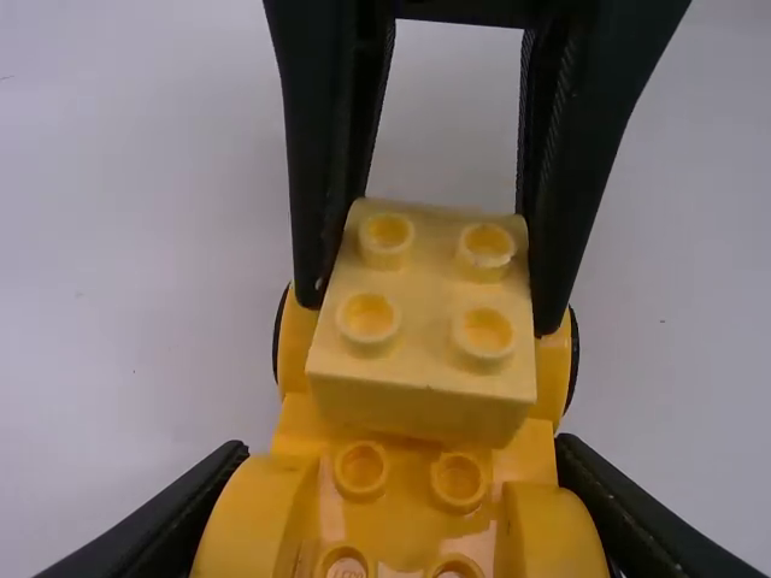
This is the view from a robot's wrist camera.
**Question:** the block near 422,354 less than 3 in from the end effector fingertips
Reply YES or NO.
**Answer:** YES.

